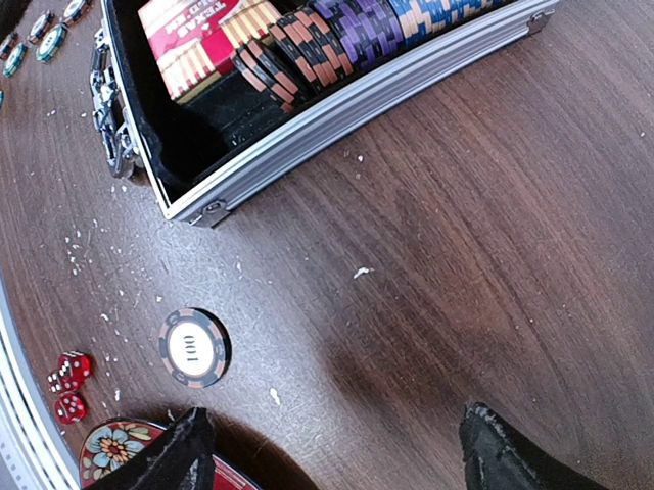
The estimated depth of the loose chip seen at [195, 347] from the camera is 15 cm.
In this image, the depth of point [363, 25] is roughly 11 cm.
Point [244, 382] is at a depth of 15 cm.
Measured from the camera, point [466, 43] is 12 cm away.
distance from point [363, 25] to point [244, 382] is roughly 16 cm
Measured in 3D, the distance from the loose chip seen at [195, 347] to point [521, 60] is 21 cm.
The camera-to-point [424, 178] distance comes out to 14 cm.
